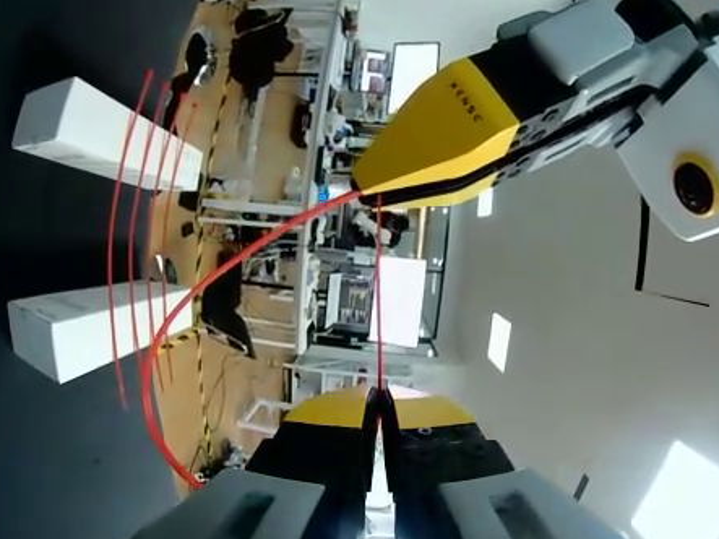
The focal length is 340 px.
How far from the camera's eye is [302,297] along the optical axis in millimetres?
1943

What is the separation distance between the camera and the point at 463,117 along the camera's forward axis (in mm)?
82

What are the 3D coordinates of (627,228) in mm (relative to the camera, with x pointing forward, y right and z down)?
(1592, 1612, -215)

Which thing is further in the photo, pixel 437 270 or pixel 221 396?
pixel 437 270

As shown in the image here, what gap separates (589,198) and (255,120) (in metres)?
2.489

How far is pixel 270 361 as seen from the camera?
12.431 ft

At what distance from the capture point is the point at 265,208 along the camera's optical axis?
1.968 meters

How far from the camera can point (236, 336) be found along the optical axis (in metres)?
1.390

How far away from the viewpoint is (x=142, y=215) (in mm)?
477

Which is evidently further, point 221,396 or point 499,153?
point 221,396

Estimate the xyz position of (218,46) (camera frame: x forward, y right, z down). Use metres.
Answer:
(1.719, -0.940, -1.400)

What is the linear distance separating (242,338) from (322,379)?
11.057 ft

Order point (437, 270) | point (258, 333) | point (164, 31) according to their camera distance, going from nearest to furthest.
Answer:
point (164, 31) < point (258, 333) < point (437, 270)

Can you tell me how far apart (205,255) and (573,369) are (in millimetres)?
2699

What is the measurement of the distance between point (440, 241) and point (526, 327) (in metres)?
3.423

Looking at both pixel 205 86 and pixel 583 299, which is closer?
pixel 205 86

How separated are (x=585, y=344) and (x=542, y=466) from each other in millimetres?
1109

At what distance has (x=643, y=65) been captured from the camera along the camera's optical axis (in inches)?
2.56

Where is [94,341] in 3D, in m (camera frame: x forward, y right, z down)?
(0.279, -0.283, 0.084)

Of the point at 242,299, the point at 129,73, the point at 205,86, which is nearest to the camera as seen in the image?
the point at 129,73

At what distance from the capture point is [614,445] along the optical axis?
140.7cm

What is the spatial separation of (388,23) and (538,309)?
3187 millimetres

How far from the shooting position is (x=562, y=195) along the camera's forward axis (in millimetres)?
2447
